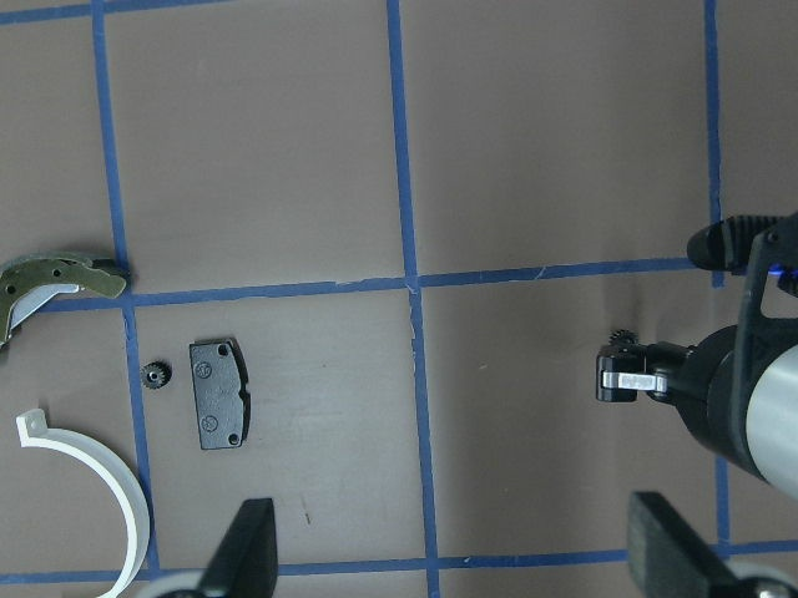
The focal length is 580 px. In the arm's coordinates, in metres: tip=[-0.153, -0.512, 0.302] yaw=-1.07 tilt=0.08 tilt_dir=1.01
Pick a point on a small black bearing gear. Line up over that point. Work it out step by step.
Small black bearing gear: pixel (156, 374)
Going straight down, the gripper lands at: (436, 355)
Offset right in the image ≈ -0.230 m
Offset up in the image ≈ -0.012 m
Image right, in the arm's axes = (cos(yaw), sin(yaw)) = (cos(-1.07), sin(-1.07)) = (0.480, -0.877)
Image up, in the arm's axes = (-sin(yaw), cos(yaw)) = (0.877, 0.480)
Move = offset right × image right + offset up × image up = -0.230 × (0.480, -0.877) + (-0.012) × (0.877, 0.480) = (-0.121, 0.196) m
Goal = tip + move = (-0.153, -0.512) + (-0.121, 0.196) = (-0.274, -0.316) m
Length of the move = √((-0.121)² + 0.196²) = 0.230 m
Lined up already (within 0.02 m)? 0.230 ≥ 0.02, so no
